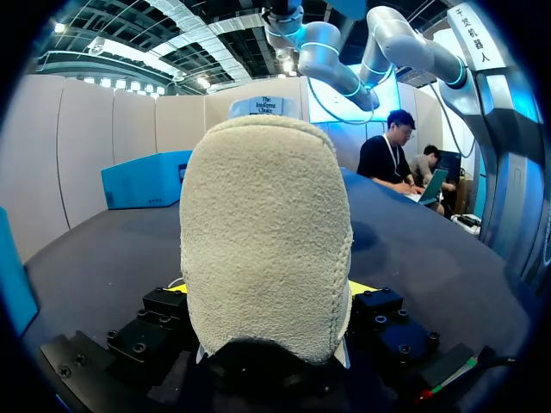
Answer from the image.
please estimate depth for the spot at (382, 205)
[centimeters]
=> about 35.4 cm
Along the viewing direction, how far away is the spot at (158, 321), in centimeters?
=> about 5.2 cm
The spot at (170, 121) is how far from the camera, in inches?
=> about 82.0 in
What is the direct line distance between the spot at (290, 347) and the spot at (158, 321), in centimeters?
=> about 5.2 cm
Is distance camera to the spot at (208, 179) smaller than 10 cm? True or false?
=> true
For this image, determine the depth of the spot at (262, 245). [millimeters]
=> about 49 mm
